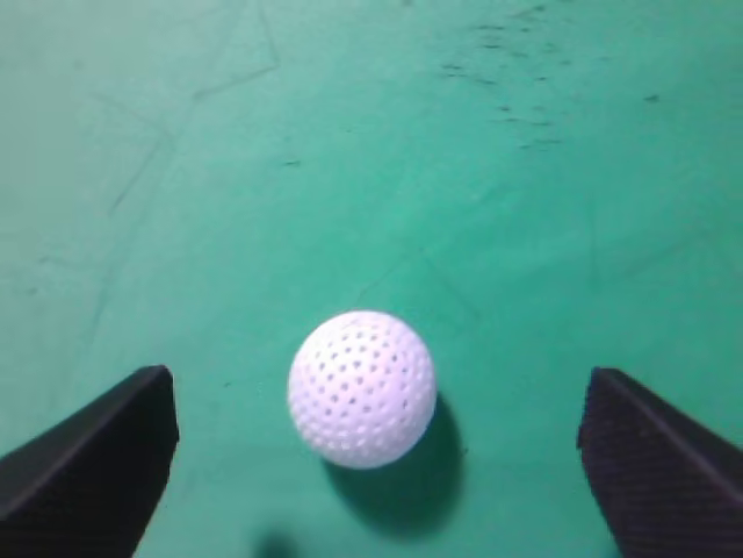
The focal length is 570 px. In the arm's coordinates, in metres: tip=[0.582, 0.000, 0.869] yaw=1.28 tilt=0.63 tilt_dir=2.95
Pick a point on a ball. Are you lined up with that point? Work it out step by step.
Ball: pixel (362, 380)
Going straight down, the gripper lands at: (386, 410)
Gap right in the image: about -0.006 m
Gap up in the image: about 0.007 m
Image right, in the arm's axes = (cos(yaw), sin(yaw)) = (cos(1.28), sin(1.28)) = (0.287, 0.958)
Image up, in the arm's axes = (-sin(yaw), cos(yaw)) = (-0.958, 0.287)
Move = gap right * image right + gap up * image up = -0.006 * (0.287, 0.958) + 0.007 * (-0.958, 0.287) = (-0.008, -0.004) m
Goal = tip + move = (0.582, 0.000) + (-0.008, -0.004) = (0.574, -0.004) m
Length of the move = sqrt((-0.008)^2 + (-0.004)^2) = 0.009 m
Lined up (within 0.02 m)? 0.009 < 0.02, so yes
